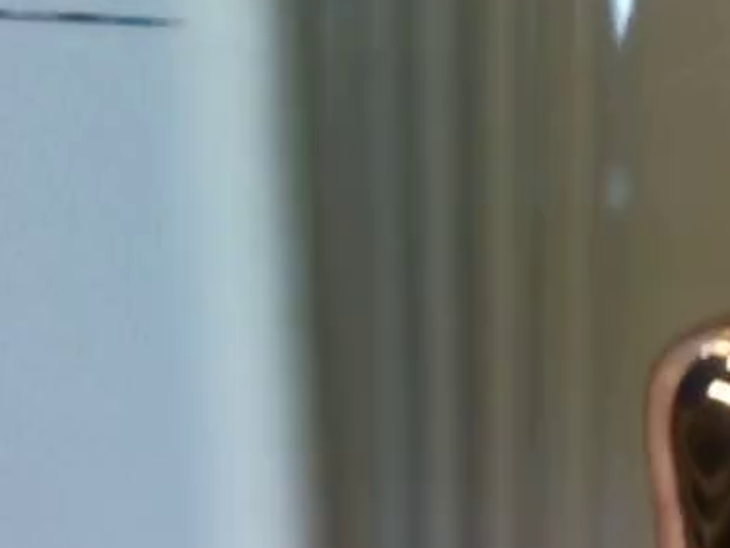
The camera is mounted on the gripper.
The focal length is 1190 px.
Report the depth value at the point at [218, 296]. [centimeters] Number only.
46.8
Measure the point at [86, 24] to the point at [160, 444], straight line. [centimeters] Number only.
16.1
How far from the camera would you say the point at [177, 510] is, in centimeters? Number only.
47.9
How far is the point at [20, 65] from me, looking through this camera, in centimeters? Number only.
41.2
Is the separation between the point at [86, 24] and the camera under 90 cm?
Yes.
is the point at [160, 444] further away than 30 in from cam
No.
